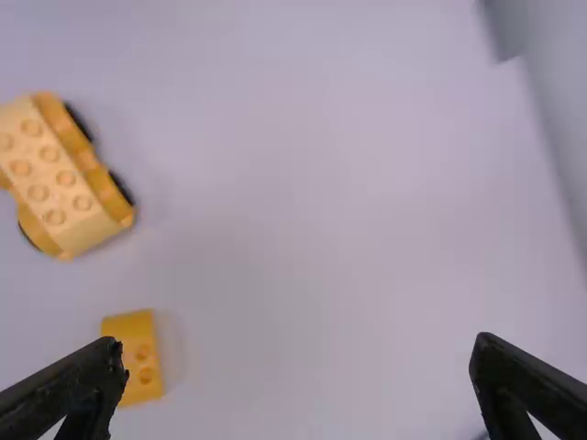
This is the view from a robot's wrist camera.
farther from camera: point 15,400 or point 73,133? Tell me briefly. That's point 73,133.
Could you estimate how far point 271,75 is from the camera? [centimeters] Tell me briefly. 27.1cm.
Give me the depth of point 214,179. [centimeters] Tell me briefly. 26.1cm or so.
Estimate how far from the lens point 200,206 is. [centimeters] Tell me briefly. I'd say 25.9cm.
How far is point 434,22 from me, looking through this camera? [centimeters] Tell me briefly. That's 31.2cm.
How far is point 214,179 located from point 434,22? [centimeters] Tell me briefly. Looks like 23.7cm.
